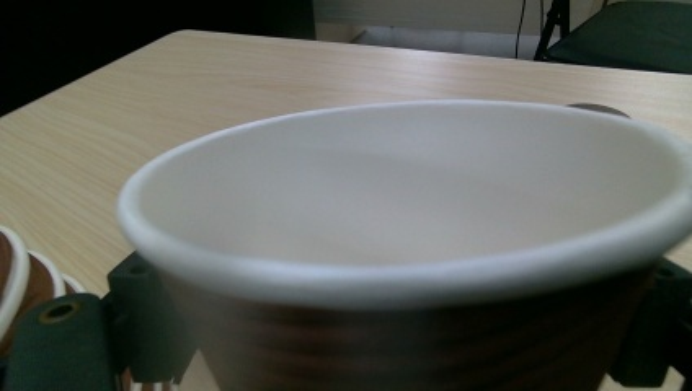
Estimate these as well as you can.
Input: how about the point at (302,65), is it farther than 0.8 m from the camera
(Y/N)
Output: N.
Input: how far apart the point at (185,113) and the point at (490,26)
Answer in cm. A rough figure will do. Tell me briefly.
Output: A string stretched from the point at (185,113) to the point at (490,26) would measure 157 cm.
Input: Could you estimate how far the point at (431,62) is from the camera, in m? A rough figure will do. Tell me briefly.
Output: Looking through the camera, the point at (431,62) is about 0.35 m away.
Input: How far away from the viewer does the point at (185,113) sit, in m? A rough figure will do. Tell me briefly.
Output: From where the picture was taken, the point at (185,113) is about 0.34 m away.
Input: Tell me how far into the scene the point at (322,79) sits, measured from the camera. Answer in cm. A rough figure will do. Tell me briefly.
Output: The camera is separated from the point at (322,79) by 35 cm.
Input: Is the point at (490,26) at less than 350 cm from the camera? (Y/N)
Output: Y.
